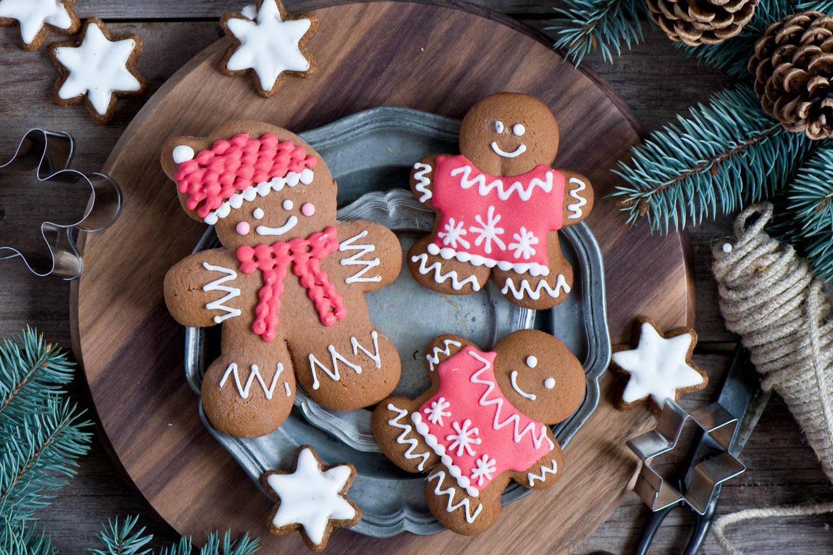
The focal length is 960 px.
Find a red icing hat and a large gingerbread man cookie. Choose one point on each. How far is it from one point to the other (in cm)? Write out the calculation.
Red icing hat: at (239, 172), depth ≈ 44.9 cm
Large gingerbread man cookie: at (277, 278), depth ≈ 45.4 cm
Gap across the image ≈ 5.2 cm
Depth gap = 45.4 − 44.9 = 0.5 cm
Straight-line distance = √(gap across the image² + depth gap²) = √(5.2² + 0.5²) = 5.2 cm
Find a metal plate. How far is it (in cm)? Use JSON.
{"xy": [408, 317], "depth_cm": 49.8}
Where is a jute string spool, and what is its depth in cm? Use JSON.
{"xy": [820, 409], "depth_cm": 48.5}
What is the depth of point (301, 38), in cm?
47.3
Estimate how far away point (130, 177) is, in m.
0.482
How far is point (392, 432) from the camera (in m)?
0.469
